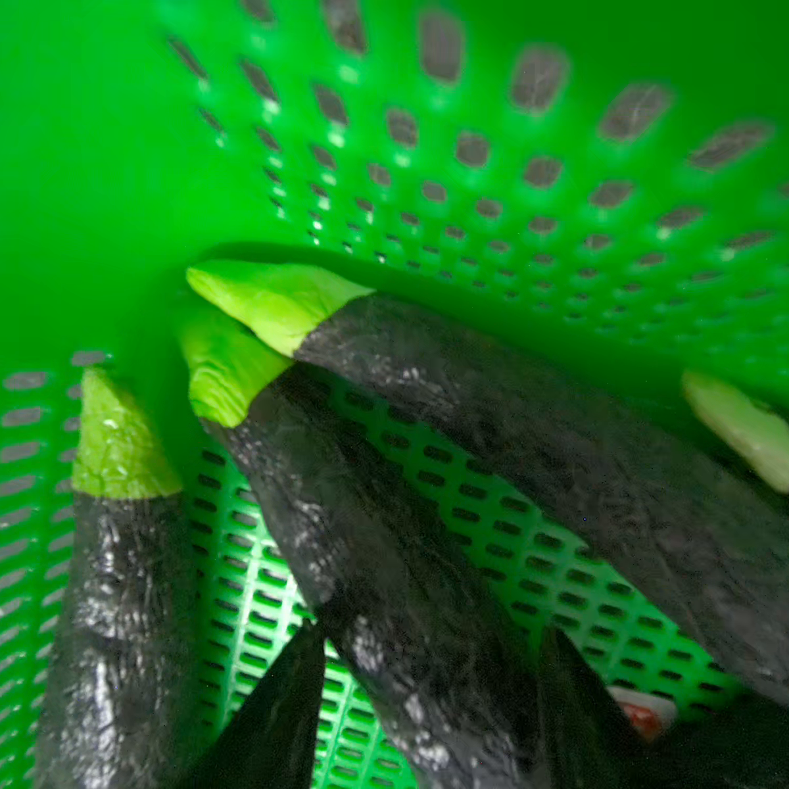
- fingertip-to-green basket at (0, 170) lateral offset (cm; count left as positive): 6
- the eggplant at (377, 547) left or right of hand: left
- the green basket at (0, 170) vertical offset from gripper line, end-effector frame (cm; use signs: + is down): -9
